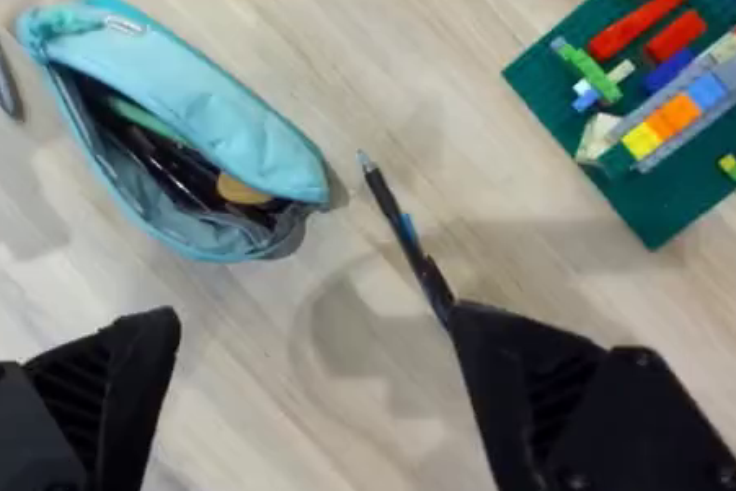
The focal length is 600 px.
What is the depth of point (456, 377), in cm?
43.4
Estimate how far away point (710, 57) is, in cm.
33.0
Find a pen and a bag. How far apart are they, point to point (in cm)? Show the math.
Pen: at (0, 74), depth ≈ 46.1 cm
Bag: at (217, 141), depth ≈ 36.6 cm
Difference across the image ≈ 19.7 cm
Depth difference = 46.1 - 36.6 = 9.5 cm
Straight-line distance = √(difference across the image² + depth difference²) = √(19.7² + 9.5²) = 21.9 cm
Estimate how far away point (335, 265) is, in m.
0.441
